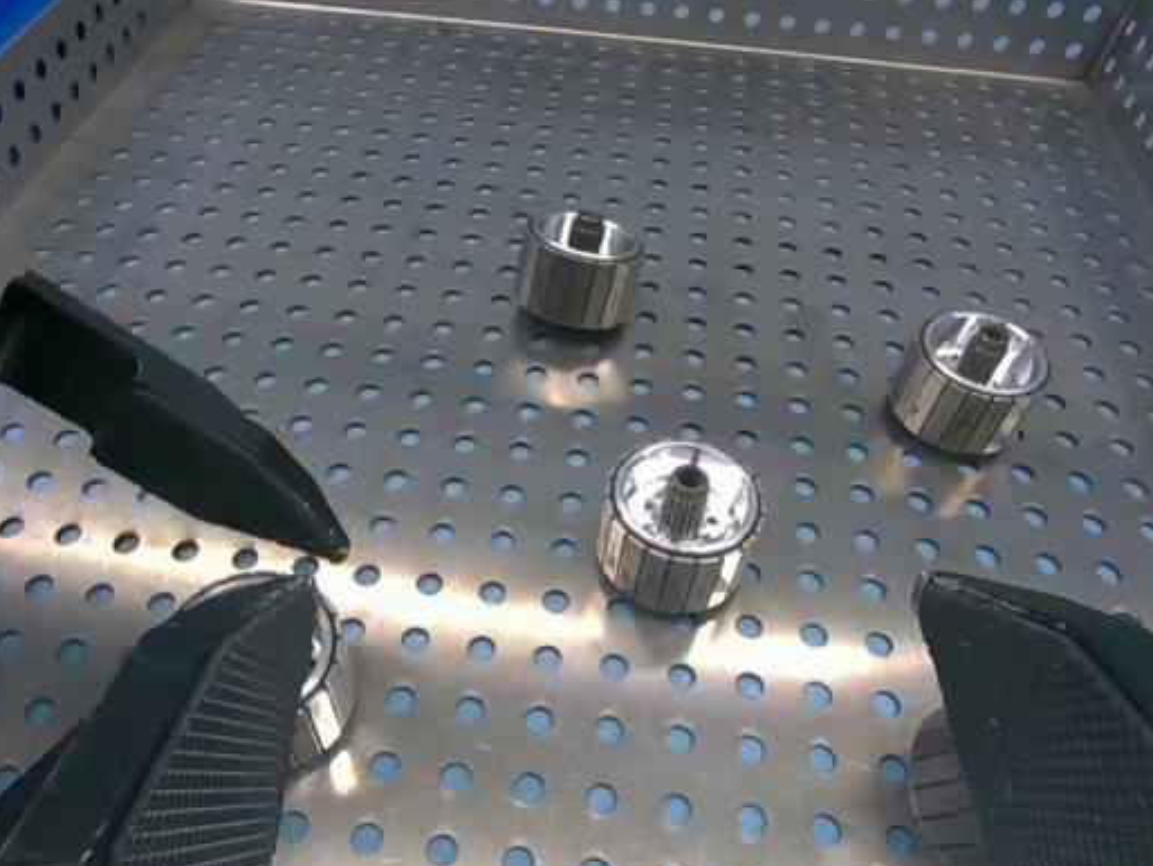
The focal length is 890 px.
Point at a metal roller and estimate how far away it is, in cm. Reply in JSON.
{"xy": [685, 512], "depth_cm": 20.5}
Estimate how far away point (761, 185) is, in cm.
34.3
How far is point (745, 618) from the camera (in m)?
0.221
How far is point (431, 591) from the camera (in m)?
0.222
